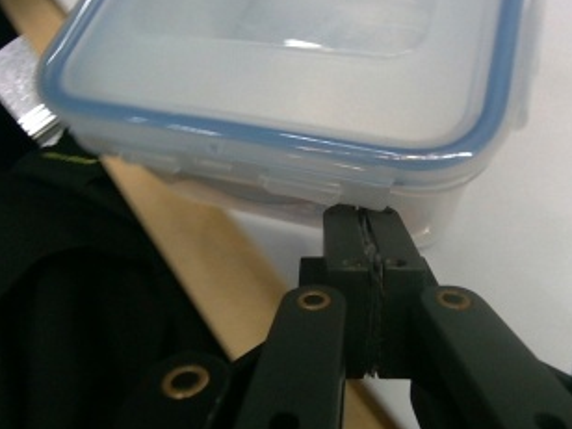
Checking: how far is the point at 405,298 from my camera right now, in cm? 7.5 centimeters
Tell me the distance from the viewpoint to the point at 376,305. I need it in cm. 7.8 centimeters
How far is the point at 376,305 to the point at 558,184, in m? 0.100 meters
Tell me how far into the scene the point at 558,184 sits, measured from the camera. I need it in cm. 13.3 centimeters
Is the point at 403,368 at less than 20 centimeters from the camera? Yes
